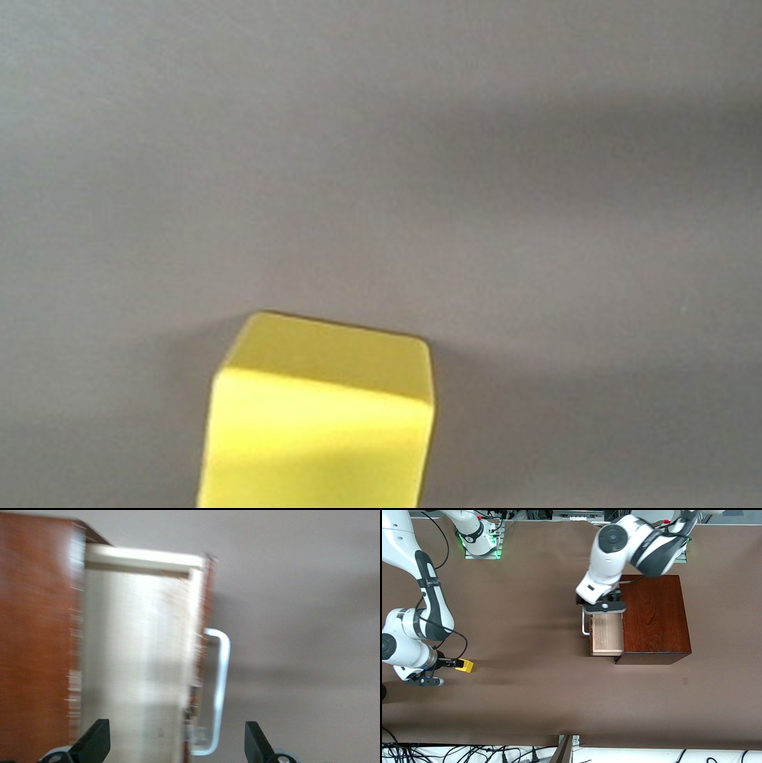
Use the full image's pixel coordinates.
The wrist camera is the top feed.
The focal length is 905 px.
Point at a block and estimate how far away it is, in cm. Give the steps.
Position in the image: (313, 453)
Endpoints: (205, 436), (426, 471)
Apparent span = √((426 - 205)² + (471 - 436)²) = 224 px
Real span ≈ 5.1 cm
Distance from the camera = focal length × real span / apparent span = 905 × 5.1 / 224 = 20.6 cm
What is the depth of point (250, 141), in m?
0.24
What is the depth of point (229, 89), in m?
0.23
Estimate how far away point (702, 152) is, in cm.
24.1
